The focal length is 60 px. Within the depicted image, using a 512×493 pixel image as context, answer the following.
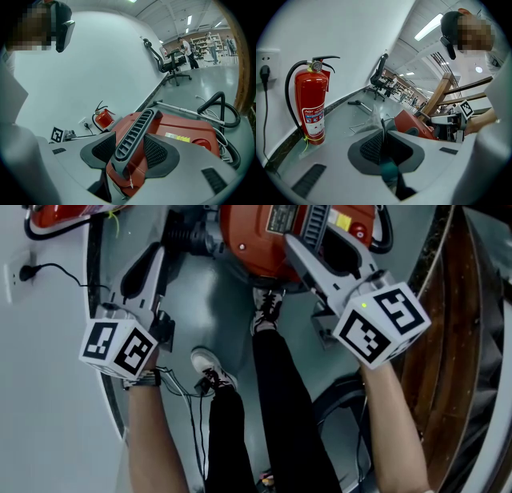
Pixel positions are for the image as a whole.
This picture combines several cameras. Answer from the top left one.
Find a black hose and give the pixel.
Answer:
(222, 105)

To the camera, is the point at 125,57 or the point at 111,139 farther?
the point at 125,57

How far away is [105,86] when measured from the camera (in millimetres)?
591

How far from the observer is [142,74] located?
93.8 centimetres

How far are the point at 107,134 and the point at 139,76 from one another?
94.2 cm

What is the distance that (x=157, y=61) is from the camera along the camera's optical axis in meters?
1.096

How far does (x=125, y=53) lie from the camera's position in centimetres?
73.5

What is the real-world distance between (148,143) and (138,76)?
935 mm

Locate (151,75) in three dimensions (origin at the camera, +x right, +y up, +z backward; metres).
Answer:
(0.452, 0.535, -1.108)

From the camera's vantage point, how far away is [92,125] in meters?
0.498

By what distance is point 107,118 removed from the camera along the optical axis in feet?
1.560

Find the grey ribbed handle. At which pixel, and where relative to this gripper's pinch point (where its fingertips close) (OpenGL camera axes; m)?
(134, 134), offset (0.016, -0.003, 0.007)

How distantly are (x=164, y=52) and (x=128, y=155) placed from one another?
6.149ft

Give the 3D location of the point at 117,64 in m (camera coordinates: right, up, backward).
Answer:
(-0.142, 0.471, -0.669)

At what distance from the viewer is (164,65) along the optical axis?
953 millimetres

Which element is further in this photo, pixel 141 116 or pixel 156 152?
pixel 141 116

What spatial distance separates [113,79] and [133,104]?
0.408 metres

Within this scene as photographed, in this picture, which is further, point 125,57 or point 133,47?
point 133,47

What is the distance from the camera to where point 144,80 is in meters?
0.958
